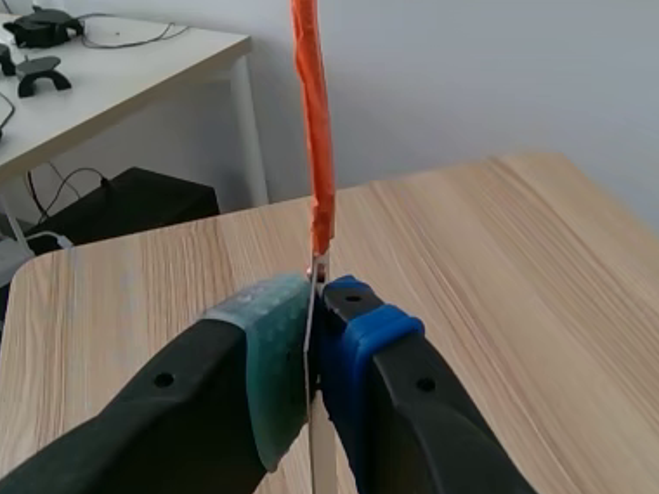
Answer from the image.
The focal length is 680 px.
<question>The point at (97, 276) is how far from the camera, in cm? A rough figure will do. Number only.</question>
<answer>67</answer>
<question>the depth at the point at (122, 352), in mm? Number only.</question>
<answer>577</answer>
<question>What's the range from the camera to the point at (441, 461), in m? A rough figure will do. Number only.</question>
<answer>0.07</answer>
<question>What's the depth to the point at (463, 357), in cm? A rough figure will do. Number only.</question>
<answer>53</answer>
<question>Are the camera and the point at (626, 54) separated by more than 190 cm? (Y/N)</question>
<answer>N.</answer>
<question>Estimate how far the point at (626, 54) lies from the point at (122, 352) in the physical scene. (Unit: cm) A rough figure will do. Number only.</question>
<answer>71</answer>
